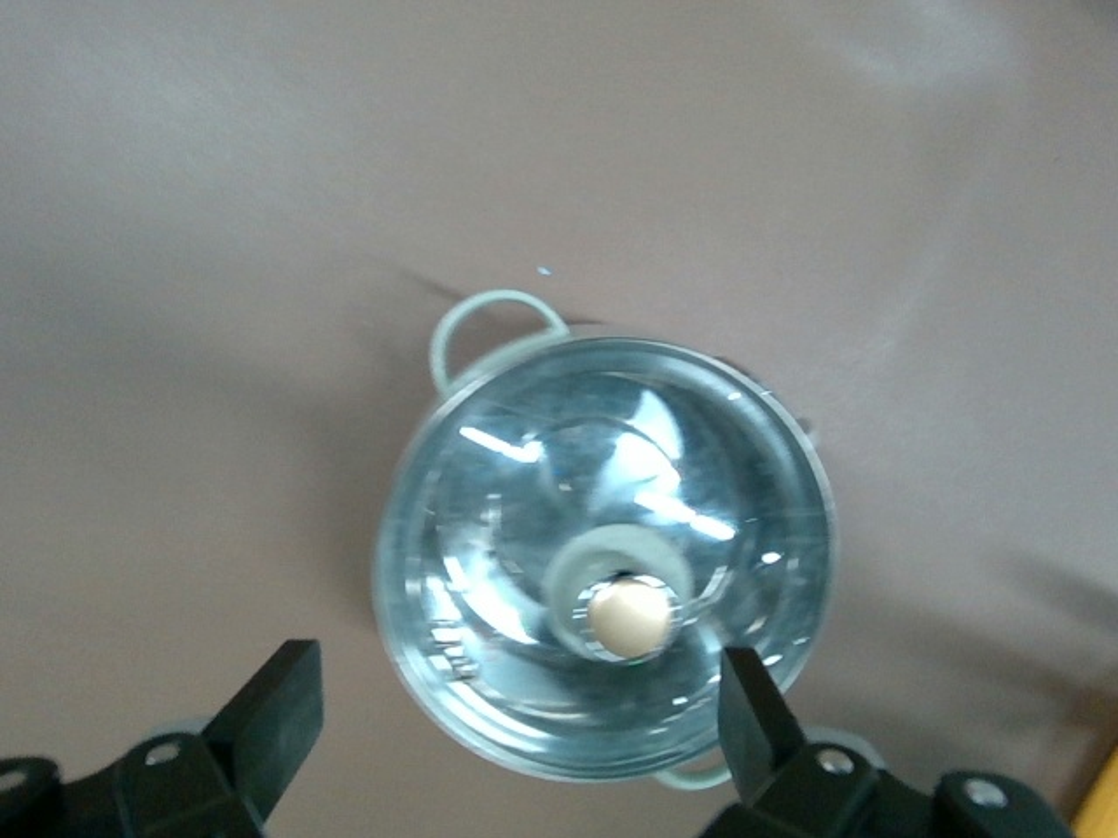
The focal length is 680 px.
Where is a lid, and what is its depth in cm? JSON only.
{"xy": [565, 606], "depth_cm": 30.7}
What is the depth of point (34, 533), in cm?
45.0
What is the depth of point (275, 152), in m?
0.431
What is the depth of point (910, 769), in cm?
54.1
